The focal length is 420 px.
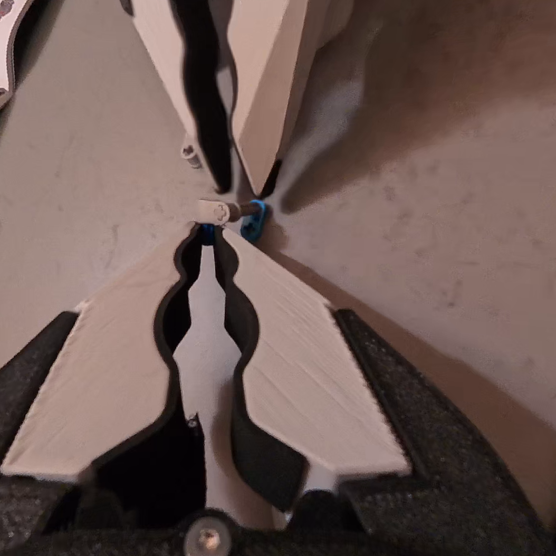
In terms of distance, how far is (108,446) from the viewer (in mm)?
64

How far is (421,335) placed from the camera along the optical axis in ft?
0.447

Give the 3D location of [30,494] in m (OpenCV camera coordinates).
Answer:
(-0.036, 0.031, 0.056)

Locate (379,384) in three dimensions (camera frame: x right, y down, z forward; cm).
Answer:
(1.7, 1.9, 8.2)

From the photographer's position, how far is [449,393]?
0.131 m

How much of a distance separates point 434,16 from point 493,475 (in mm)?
154

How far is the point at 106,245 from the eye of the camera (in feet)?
0.572

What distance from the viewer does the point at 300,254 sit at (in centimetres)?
15.2

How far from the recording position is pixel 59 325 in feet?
0.277

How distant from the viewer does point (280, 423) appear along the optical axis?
7.2 cm

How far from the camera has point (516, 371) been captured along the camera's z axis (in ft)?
0.421

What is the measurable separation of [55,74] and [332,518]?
9.50 inches

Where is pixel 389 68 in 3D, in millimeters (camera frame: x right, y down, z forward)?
(38, -76, 160)

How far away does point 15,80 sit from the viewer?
216 millimetres
